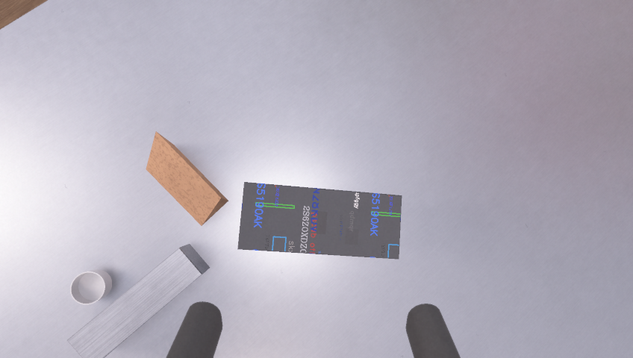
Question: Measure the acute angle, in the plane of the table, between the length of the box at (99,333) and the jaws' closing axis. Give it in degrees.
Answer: 41

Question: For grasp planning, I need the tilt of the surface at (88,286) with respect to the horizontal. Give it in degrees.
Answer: 0

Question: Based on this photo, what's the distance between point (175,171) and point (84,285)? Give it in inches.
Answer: 6

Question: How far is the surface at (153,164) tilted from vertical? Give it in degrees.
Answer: 32

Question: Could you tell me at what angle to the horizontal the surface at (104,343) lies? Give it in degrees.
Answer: 0

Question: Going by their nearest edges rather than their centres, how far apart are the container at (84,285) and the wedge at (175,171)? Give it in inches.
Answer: 4

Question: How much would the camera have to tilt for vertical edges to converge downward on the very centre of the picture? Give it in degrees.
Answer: 10

